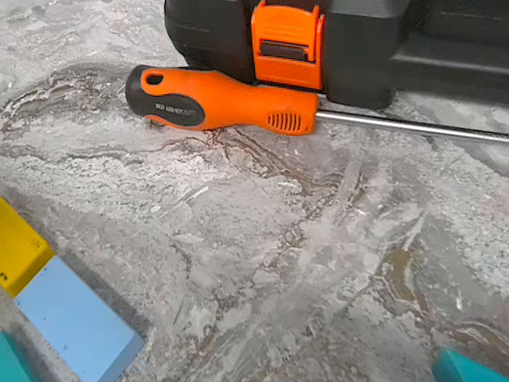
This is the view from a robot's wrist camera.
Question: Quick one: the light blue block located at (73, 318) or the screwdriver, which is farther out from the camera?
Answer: screwdriver

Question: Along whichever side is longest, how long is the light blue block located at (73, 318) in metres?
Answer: 0.063

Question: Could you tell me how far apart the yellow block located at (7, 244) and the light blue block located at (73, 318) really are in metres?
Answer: 0.059

